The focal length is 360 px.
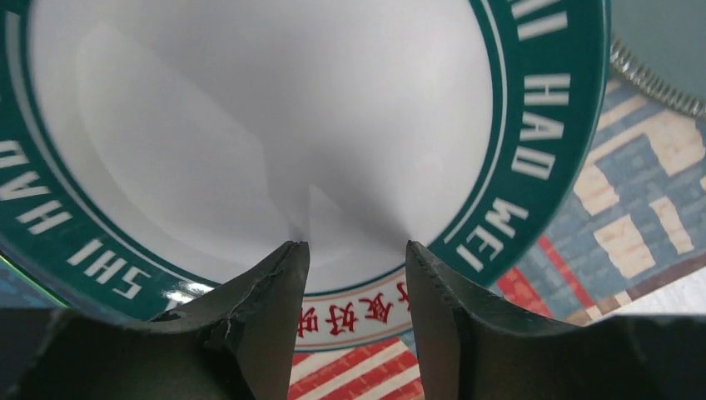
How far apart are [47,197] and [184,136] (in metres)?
0.056

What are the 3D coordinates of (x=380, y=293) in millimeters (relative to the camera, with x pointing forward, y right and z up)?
(162, 10, -40)

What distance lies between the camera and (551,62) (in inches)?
4.25

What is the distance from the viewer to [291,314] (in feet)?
0.392

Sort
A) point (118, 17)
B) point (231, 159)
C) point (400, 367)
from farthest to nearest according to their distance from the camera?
point (400, 367)
point (231, 159)
point (118, 17)

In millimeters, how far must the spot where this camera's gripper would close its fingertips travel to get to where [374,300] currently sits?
29

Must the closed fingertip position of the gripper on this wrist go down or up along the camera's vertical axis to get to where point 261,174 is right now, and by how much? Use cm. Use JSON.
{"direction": "up", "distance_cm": 3.0}

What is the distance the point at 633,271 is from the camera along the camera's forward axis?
161 millimetres

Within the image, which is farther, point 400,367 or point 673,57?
point 400,367

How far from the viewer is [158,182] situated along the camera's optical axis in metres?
0.145

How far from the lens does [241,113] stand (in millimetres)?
130

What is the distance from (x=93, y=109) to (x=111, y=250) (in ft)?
0.184

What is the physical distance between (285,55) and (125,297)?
11.7 cm

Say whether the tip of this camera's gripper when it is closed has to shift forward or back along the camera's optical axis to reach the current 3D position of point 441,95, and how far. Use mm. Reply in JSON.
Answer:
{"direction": "back", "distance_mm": 26}

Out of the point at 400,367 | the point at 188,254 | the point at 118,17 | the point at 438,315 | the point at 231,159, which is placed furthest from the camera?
the point at 400,367

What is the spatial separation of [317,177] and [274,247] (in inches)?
1.59

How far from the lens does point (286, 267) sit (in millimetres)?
113

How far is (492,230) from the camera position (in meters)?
0.139

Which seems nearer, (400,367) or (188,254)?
(188,254)

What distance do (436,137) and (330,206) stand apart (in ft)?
0.160

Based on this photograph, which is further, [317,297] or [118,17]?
[317,297]

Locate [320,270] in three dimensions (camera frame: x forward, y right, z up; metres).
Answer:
(0.161, -0.016, -0.030)

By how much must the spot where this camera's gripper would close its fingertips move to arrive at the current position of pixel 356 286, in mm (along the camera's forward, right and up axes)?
(13, 1, -18)

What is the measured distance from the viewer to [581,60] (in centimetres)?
10.5

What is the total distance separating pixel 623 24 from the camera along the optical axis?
100 mm

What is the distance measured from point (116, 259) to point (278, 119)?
0.297ft

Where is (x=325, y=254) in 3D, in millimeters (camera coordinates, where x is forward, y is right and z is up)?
(158, -14, -22)
